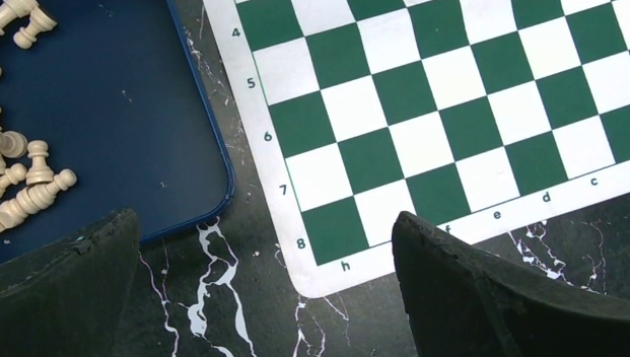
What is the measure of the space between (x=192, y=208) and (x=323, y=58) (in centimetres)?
13.3

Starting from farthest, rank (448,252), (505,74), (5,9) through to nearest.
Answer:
(505,74)
(5,9)
(448,252)

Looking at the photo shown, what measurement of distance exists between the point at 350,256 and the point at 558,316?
0.756 feet

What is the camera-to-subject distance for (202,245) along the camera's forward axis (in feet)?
0.93

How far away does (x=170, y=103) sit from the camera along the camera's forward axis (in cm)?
28.0

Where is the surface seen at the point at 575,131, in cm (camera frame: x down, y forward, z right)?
(-3.3, 32.4, 18.1)

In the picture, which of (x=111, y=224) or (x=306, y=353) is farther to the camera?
(x=306, y=353)

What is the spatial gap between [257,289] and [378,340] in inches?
3.46

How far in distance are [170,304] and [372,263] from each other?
135 mm

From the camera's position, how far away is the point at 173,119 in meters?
0.28

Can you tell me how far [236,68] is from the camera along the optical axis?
0.29 m

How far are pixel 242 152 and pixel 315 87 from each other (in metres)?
0.07

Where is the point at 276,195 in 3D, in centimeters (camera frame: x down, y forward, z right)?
(1.1, 29.0, -2.6)

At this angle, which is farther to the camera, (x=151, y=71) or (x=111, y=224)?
(x=151, y=71)

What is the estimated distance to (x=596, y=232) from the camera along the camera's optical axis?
0.32 m

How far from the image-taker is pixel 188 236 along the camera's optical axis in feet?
0.92

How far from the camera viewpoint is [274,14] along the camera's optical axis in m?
0.29

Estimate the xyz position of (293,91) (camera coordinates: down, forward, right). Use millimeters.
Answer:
(-58, 293, -15)

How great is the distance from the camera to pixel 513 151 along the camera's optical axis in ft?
1.04

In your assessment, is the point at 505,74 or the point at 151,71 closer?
the point at 151,71

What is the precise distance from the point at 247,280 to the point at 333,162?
9.6 cm

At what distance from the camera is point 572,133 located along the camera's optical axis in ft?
1.06

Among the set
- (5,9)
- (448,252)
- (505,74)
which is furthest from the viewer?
(505,74)
